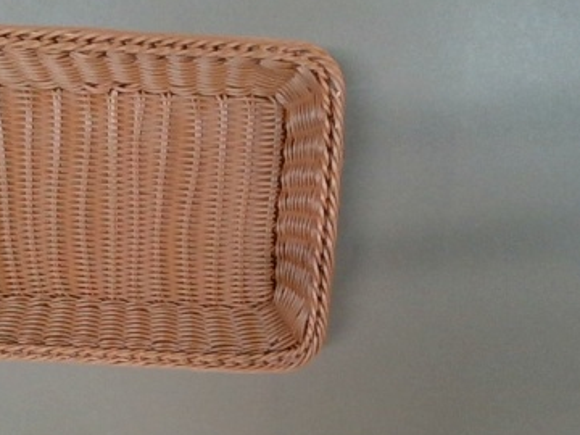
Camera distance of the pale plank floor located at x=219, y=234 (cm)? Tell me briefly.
This photo doesn't show any pale plank floor.
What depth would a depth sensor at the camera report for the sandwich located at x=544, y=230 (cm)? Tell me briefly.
No sandwich in view, so I can't say.
Give me the range from the camera to the wicker basket located at x=95, y=37. (in cm) Tell me briefly.
About 43.5 cm from the camera.
